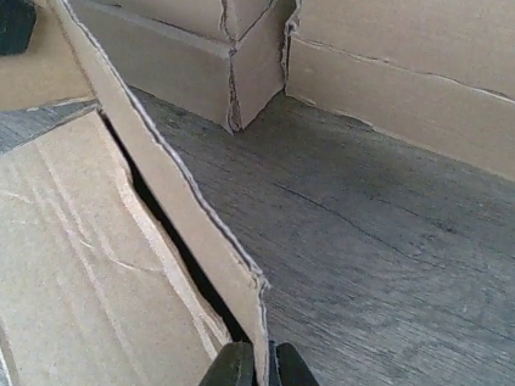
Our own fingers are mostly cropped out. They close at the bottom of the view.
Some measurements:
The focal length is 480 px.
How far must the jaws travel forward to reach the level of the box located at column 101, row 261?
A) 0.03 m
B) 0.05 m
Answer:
B
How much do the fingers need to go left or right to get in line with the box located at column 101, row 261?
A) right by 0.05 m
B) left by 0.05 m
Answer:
B
